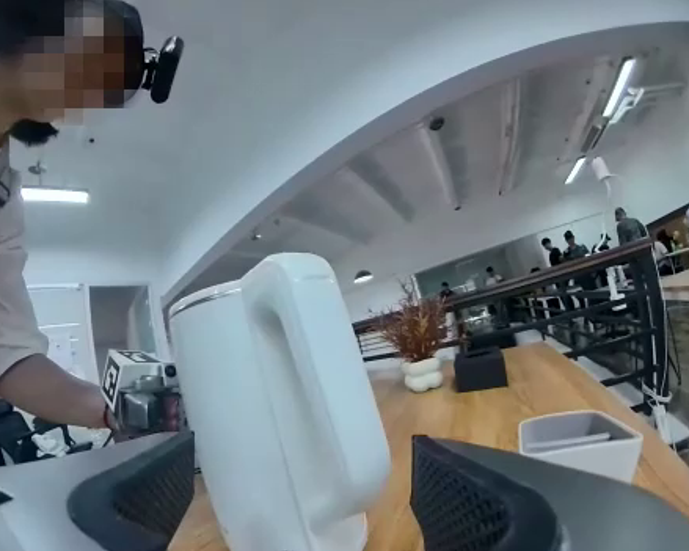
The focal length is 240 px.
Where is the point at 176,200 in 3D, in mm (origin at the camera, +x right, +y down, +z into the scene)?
(-2343, -1201, 2905)

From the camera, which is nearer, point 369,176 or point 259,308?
point 259,308

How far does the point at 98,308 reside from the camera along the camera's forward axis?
99.99 inches

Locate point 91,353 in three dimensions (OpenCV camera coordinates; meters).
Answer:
(-3.167, 0.860, 1.844)

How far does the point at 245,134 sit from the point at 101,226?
2.765m

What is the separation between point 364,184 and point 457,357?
4.646 meters

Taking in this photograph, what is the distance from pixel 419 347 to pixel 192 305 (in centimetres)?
56.3

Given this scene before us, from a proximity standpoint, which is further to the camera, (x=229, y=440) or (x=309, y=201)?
(x=309, y=201)

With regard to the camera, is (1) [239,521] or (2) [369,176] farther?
(2) [369,176]

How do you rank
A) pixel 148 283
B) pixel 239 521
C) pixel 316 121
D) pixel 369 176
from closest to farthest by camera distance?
1. pixel 239 521
2. pixel 316 121
3. pixel 148 283
4. pixel 369 176

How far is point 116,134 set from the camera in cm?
187.5

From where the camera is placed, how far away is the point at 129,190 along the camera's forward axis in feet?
8.468

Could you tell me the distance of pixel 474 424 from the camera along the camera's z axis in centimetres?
33.9

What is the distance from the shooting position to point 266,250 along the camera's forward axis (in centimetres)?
569.9

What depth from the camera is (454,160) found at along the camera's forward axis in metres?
4.727

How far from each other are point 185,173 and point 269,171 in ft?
5.973

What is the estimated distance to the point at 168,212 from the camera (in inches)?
119.80

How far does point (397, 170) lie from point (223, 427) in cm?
515.1

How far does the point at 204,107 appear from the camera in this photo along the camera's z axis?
225.5 cm

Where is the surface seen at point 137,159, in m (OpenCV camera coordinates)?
(-2.556, -1.679, 2.309)

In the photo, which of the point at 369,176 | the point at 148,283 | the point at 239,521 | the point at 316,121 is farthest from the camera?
the point at 369,176

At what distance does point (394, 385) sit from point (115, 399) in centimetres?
70.8

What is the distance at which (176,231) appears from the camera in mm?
2851
